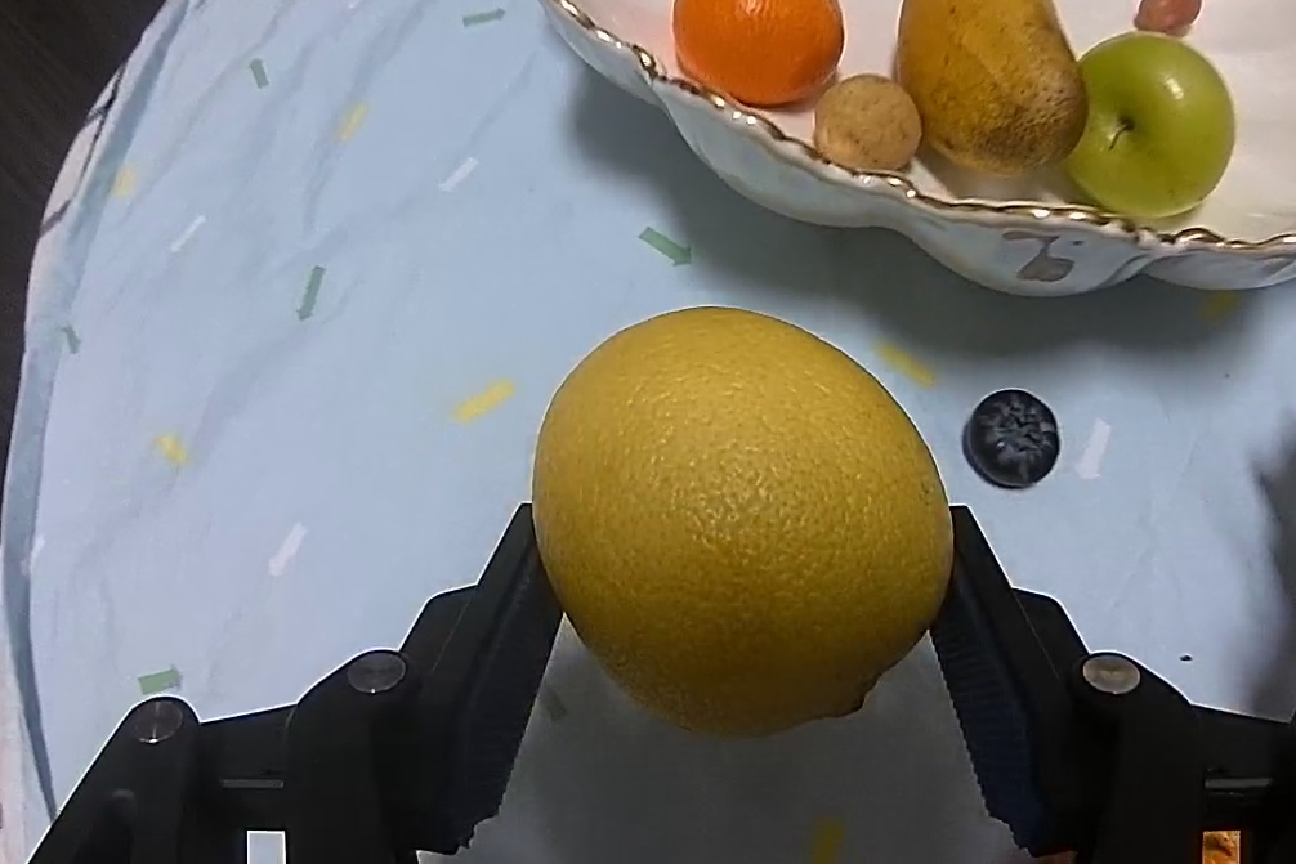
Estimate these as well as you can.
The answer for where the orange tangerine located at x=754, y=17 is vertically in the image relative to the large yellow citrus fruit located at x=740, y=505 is up.
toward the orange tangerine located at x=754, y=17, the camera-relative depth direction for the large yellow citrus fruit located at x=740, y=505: farther
